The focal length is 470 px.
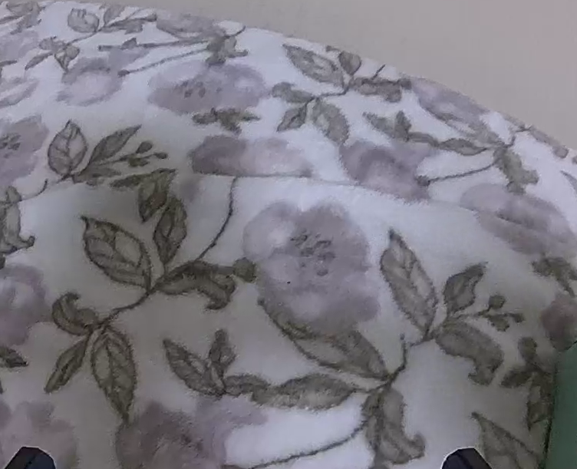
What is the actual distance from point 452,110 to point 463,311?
15.3cm

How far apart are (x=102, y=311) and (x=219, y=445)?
0.080 m

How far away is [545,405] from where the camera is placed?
18.4 cm

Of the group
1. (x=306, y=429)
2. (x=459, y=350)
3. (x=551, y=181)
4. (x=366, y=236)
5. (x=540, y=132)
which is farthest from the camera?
(x=540, y=132)

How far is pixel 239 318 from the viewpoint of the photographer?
0.200 m

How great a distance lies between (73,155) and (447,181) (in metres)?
0.216

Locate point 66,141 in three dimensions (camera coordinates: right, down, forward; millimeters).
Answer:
(-132, -61, 261)

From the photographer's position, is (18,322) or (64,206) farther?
(64,206)

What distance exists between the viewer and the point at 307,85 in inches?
11.85

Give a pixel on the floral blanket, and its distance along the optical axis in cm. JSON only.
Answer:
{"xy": [171, 292], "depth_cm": 20.5}

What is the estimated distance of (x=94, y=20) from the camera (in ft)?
1.168

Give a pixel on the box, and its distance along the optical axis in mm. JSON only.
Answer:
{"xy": [566, 453], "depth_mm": 152}

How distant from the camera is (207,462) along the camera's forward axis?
16.2 cm

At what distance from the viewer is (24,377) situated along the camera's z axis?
175mm

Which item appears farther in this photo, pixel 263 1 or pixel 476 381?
pixel 263 1

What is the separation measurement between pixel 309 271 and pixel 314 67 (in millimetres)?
167

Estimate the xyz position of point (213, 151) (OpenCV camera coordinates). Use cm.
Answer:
(-4.1, -4.7, 26.0)

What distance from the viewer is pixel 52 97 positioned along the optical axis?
11.35 inches

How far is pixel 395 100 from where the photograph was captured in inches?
11.80
